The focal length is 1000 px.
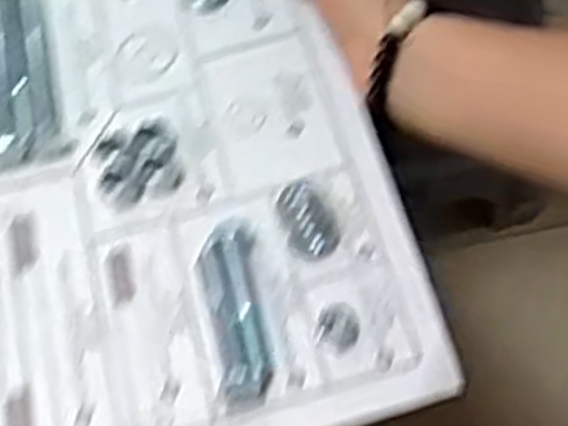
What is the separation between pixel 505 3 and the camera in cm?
97.3

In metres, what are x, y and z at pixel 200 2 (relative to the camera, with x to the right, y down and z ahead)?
(-0.045, -0.113, 0.531)

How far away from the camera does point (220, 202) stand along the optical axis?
0.474 metres

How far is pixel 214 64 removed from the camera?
51.3 centimetres

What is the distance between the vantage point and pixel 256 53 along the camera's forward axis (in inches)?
20.30

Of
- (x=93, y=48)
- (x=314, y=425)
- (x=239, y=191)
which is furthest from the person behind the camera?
(x=93, y=48)

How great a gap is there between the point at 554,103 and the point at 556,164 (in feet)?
0.090

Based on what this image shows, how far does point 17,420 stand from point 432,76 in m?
0.235

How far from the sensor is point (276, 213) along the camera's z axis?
18.39 inches

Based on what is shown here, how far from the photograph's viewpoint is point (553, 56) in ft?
1.441

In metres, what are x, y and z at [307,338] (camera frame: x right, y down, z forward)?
(0.010, 0.053, 0.436)

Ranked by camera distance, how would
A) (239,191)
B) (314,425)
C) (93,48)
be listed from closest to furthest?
(314,425) → (239,191) → (93,48)

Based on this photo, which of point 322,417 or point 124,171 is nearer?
point 322,417

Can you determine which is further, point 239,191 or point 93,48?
point 93,48

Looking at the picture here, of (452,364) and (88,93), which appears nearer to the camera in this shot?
(452,364)

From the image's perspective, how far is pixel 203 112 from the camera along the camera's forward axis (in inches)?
19.86

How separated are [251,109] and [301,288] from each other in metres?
0.103

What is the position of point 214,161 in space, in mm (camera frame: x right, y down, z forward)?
(-33, -25, 486)

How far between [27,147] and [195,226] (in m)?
0.098

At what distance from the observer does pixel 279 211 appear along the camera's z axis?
0.468m

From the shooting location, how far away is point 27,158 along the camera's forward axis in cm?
49.4

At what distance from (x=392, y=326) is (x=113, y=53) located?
0.690 ft

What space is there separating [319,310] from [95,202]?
4.71 inches
